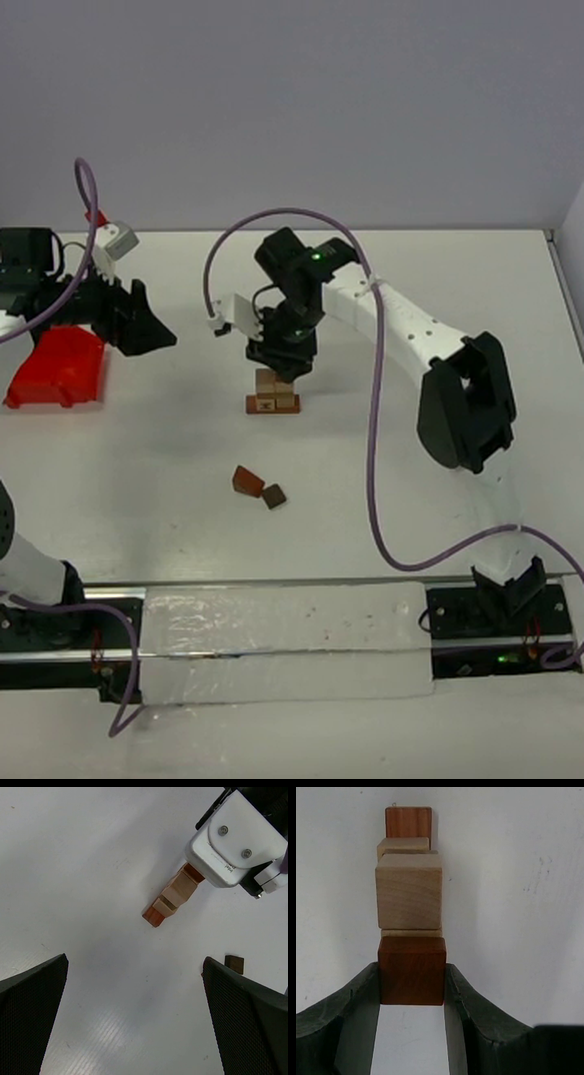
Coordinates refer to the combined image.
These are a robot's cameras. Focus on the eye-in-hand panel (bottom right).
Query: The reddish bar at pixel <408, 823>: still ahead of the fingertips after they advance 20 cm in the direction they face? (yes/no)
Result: no
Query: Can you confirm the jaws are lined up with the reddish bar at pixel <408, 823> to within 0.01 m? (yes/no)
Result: no
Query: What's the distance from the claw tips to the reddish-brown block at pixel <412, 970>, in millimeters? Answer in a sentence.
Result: The straight-line distance between the gripper tips and the reddish-brown block at pixel <412, 970> is 12 mm.
